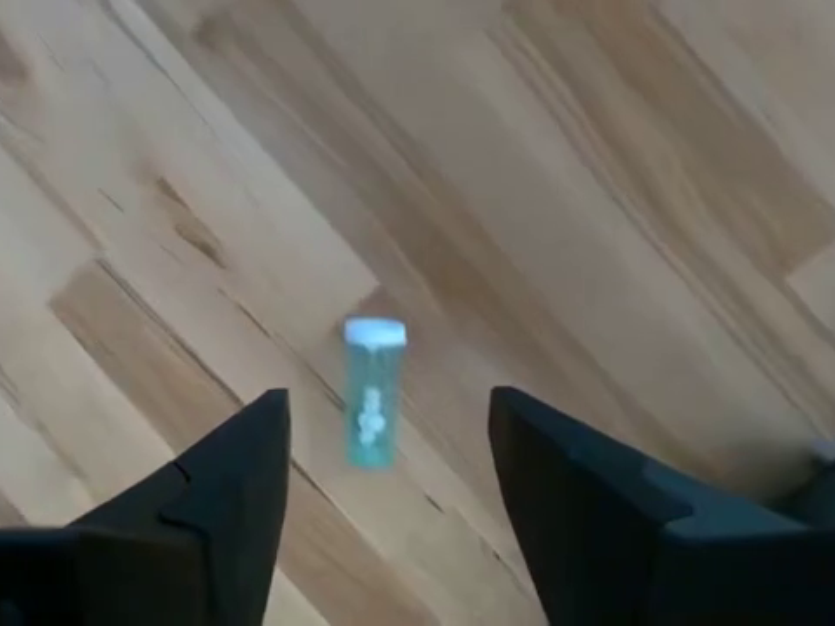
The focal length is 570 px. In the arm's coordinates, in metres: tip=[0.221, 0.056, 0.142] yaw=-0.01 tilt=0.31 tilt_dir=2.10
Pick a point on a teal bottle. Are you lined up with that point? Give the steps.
Teal bottle: pixel (371, 392)
Going straight down, the gripper lands at: (423, 321)
Gap right in the image ≈ -0.024 m
Gap up in the image ≈ -0.033 m
Image right, in the arm's axes = (cos(yaw), sin(yaw)) = (cos(-0.01), sin(-0.01)) = (1.000, -0.010)
Image up, in the arm's axes = (-sin(yaw), cos(yaw)) = (0.010, 1.000)
Move = gap right · image right + gap up · image up = -0.024 · (1.000, -0.010) + (-0.033) · (0.010, 1.000) = (-0.024, -0.033) m
Goal = tip + move = (0.221, 0.056) + (-0.024, -0.033) = (0.197, 0.023) m
Length of the move = √((-0.024)² + (-0.033)²) = 0.041 m
Lined up (within 0.02 m)? 0.041 ≥ 0.02, so no
